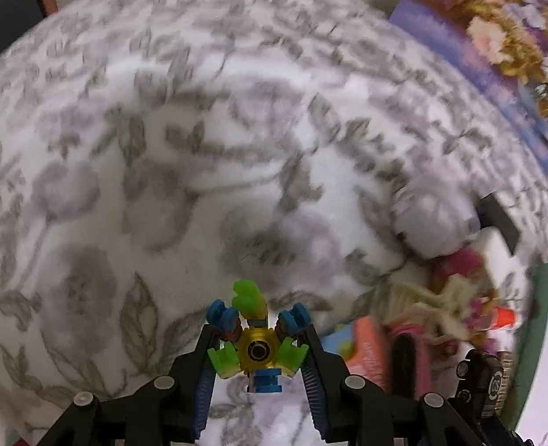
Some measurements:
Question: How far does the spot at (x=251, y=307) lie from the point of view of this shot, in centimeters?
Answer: About 9.5 cm from the camera.

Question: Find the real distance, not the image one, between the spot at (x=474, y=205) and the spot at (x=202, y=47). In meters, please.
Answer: Approximately 0.296 m.

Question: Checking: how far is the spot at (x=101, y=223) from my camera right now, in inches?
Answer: It's about 5.7 in away.

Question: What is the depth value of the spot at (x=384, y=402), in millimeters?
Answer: Depth: 58 mm.

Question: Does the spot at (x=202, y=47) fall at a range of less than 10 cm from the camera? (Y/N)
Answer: N

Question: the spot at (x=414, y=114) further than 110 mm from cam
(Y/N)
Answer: Y

